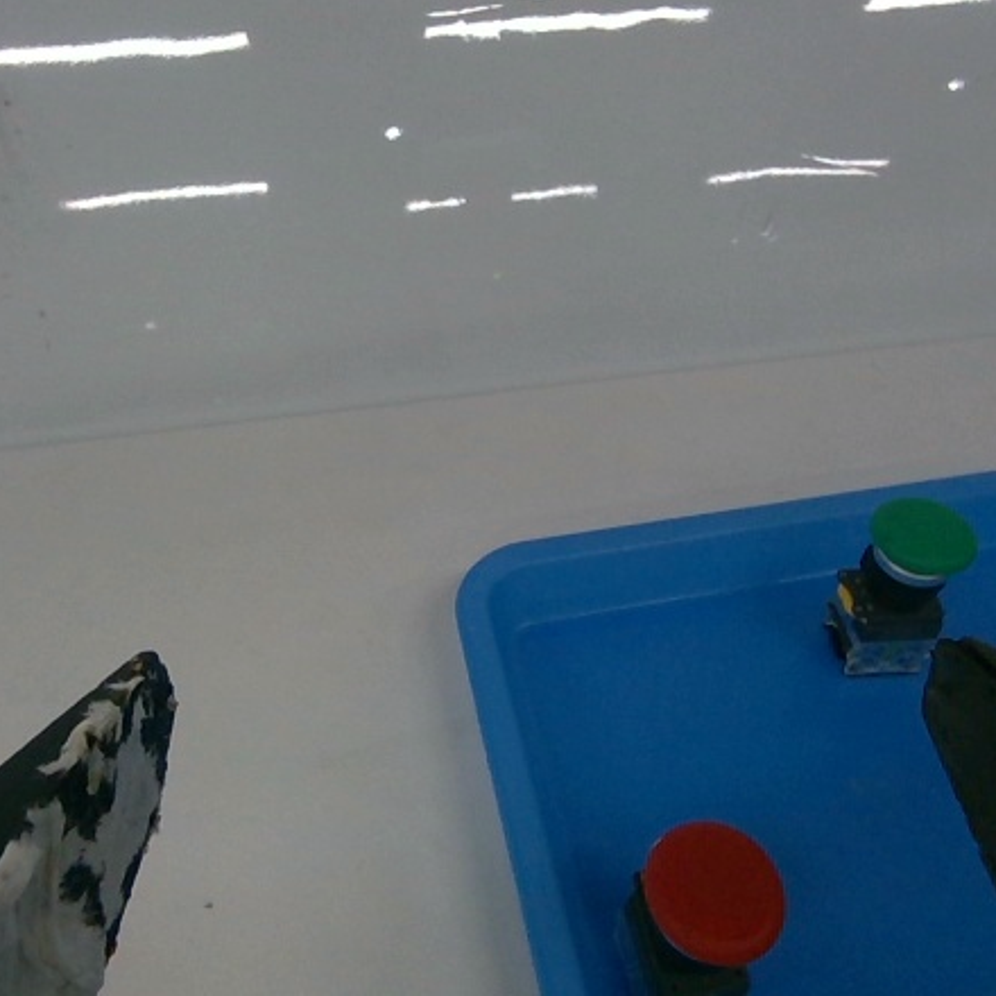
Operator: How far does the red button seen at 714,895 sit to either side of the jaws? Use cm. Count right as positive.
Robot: 5.5
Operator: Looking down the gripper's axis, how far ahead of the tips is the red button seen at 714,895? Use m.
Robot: 0.082
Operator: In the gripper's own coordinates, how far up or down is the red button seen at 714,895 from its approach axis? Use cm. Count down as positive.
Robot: 15.3
